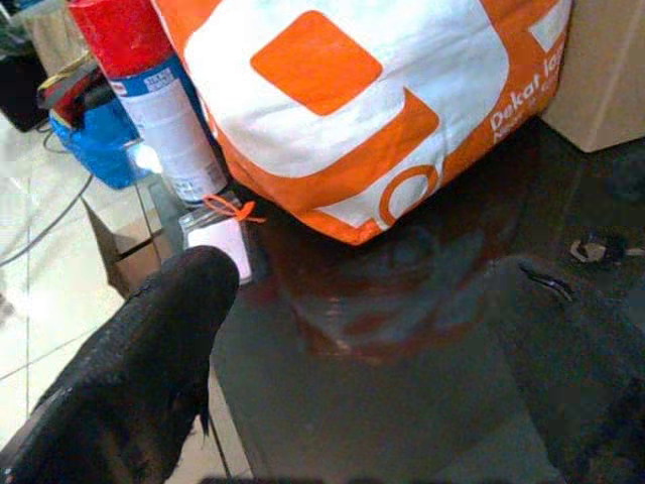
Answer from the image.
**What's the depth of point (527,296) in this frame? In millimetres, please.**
83mm

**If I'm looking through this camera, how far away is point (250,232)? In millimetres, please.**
376mm

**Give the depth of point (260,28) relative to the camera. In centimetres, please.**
22cm

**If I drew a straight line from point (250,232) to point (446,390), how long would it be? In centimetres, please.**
21cm

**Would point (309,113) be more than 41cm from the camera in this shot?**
no

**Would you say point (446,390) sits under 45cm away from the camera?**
yes

